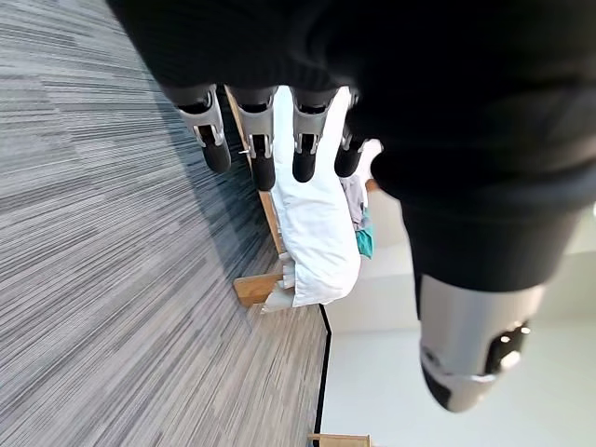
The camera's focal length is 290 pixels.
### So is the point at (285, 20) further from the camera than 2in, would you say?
Yes.

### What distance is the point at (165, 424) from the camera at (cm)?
I'd estimate 85.5cm.

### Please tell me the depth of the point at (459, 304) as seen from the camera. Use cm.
I'd say 8.7cm.

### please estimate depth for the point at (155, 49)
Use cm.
Approximately 7.7cm.

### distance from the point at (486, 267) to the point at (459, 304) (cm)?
My estimate is 1.7cm.

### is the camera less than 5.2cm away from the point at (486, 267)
No.

